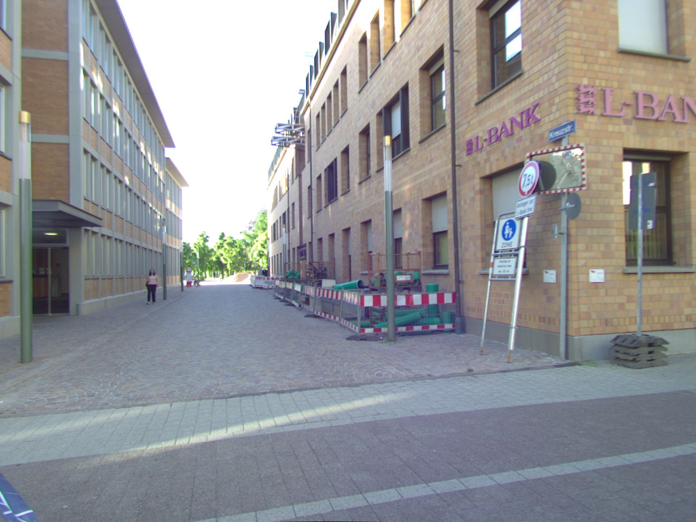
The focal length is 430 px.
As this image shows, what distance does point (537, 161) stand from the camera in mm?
7282

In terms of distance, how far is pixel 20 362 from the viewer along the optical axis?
25.1 ft

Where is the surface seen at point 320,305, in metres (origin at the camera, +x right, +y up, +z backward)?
(-1.00, -1.57, -15.90)

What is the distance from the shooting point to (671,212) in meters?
8.32

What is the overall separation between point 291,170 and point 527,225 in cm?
3160

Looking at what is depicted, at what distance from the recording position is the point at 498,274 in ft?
25.9

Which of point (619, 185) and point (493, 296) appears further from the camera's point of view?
point (493, 296)

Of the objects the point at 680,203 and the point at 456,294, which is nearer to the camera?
the point at 680,203

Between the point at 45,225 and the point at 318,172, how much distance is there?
1491 cm

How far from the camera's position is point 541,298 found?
26.4 feet

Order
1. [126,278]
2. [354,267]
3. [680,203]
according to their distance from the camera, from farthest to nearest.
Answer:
[126,278]
[354,267]
[680,203]

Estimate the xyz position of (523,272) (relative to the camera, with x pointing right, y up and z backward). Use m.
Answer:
(2.92, -0.19, -7.32)

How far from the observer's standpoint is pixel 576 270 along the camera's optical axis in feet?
23.8

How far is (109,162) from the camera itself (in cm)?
2128

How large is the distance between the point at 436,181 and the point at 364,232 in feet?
23.0

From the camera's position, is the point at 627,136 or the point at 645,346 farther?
the point at 627,136

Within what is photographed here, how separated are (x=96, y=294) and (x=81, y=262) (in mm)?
2635

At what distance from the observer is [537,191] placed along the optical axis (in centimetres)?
743

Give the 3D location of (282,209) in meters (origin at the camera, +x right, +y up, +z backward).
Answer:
(-6.57, 5.07, -43.17)

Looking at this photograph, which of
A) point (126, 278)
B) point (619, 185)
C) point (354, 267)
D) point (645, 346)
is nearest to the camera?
point (645, 346)

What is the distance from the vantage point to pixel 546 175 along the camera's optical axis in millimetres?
7283

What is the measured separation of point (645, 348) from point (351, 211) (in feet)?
45.8

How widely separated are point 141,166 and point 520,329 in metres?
29.1
